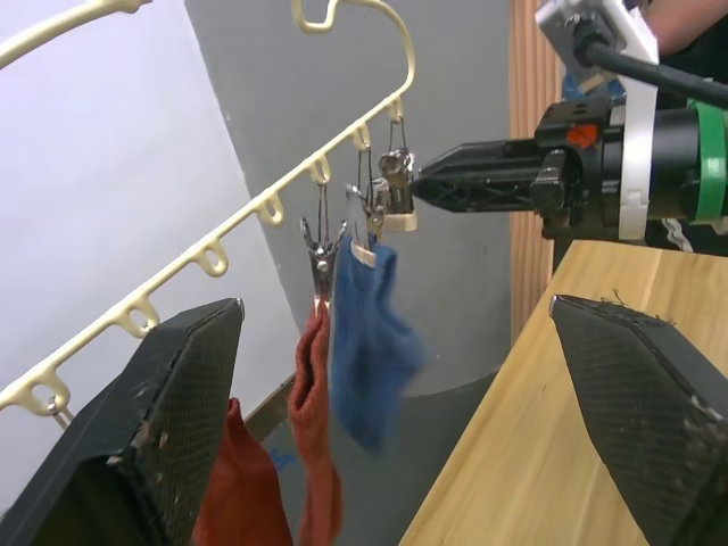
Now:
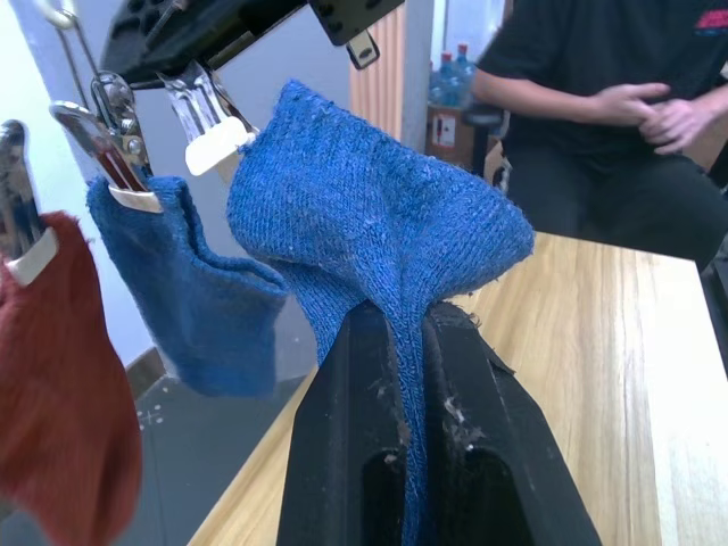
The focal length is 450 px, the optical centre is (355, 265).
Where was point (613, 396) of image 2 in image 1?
out of view
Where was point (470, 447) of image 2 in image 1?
on the gripper
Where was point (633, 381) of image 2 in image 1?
out of view
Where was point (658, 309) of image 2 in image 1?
out of view
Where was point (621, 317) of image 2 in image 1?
out of view
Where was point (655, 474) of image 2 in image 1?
out of view
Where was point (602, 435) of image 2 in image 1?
out of view
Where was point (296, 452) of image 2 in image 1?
on the gripper
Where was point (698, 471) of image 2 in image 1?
out of view
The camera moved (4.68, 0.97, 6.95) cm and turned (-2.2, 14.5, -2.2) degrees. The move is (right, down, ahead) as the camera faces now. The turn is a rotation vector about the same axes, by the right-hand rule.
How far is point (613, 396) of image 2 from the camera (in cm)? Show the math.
Match in image 1: out of view, so can't triangulate
Estimated depth ≈ 32.2 cm
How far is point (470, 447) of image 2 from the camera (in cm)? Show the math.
Match in image 1: it moves with the camera, so can't triangulate
Estimated depth ≈ 5.8 cm
